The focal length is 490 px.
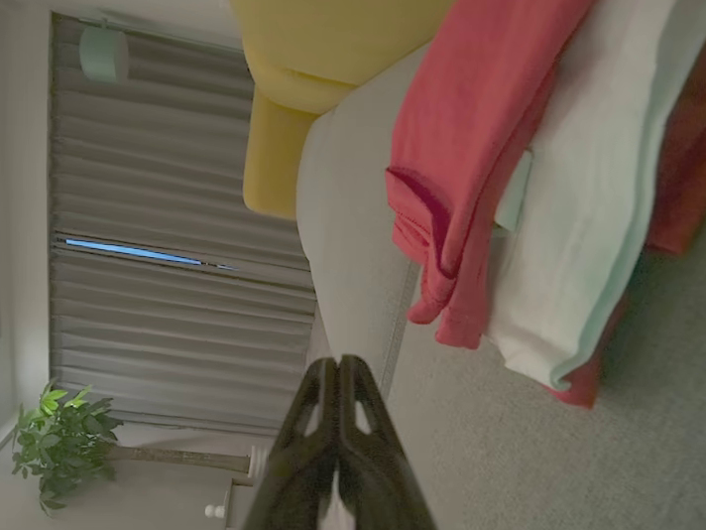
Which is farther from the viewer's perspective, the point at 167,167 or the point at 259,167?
the point at 167,167

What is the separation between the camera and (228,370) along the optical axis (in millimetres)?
4002

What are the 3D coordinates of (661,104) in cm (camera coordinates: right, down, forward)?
(7.7, -4.0, 13.0)

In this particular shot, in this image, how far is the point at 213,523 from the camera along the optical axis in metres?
3.031

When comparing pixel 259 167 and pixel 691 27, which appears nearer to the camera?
pixel 691 27

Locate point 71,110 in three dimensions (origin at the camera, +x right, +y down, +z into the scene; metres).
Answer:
(-1.947, -1.065, 3.443)

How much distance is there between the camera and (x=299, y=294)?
3923mm

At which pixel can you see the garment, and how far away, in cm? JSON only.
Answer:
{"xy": [570, 155], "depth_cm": 15.8}

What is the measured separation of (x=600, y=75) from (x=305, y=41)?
992mm

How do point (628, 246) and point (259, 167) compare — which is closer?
point (628, 246)

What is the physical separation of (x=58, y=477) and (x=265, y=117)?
8.671 ft

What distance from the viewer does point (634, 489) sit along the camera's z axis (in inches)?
5.89

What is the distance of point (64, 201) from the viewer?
140.21 inches

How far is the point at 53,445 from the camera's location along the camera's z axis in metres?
2.950

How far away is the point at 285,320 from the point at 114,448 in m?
1.584

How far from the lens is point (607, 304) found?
15.0cm

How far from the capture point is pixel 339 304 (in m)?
0.819

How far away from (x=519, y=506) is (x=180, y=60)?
12.464ft
